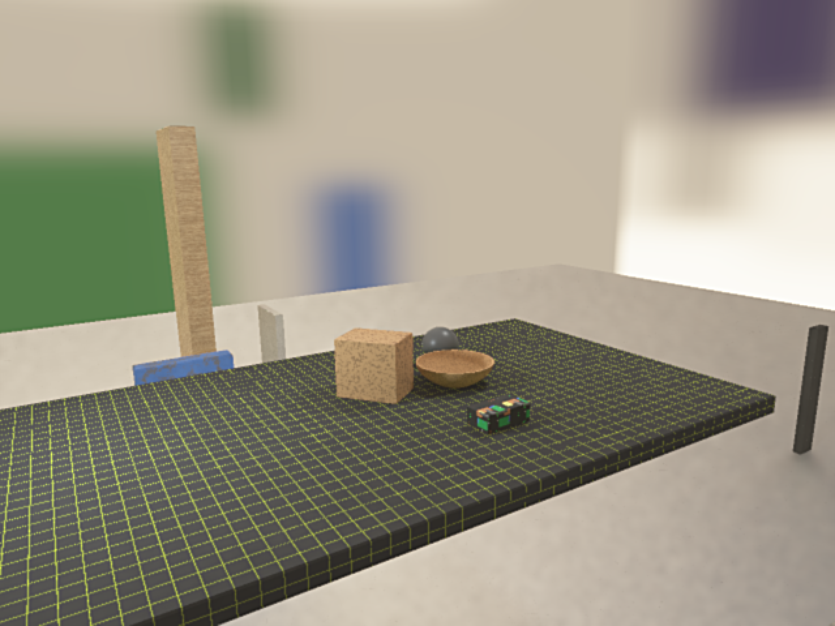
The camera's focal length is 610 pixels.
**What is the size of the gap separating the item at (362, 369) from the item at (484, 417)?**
5 inches

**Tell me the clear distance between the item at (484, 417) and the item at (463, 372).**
3 inches

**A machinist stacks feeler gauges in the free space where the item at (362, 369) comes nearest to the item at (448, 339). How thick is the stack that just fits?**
4 inches

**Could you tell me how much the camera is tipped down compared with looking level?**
13°

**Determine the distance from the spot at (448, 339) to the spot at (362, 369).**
8 inches

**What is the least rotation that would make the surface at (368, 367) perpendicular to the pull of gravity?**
90°

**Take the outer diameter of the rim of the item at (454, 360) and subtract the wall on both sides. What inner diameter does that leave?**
5 inches

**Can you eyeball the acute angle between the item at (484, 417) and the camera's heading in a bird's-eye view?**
55°

